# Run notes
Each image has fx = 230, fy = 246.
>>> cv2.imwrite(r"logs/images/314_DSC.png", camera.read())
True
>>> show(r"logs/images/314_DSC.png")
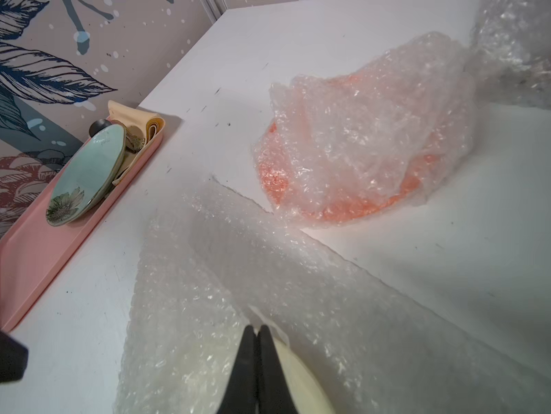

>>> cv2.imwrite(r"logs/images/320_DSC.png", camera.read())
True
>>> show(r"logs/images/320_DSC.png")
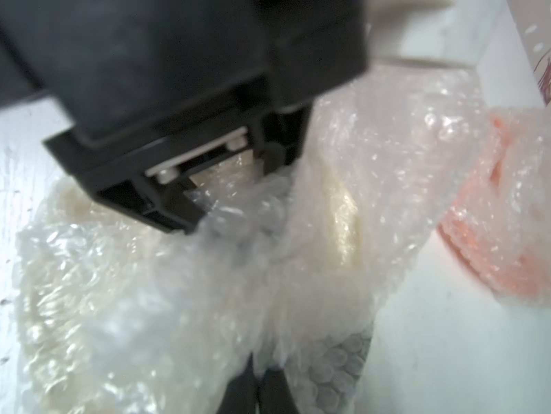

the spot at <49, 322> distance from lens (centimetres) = 8.7
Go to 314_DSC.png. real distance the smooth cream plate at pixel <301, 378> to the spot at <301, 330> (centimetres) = 2.8
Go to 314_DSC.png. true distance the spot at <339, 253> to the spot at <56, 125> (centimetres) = 64.2
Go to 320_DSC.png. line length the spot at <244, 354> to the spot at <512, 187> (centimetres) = 20.8
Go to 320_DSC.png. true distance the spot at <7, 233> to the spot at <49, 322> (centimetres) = 3.9
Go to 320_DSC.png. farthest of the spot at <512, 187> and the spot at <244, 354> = spot at <512, 187>
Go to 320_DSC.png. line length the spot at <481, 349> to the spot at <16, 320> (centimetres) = 28.3
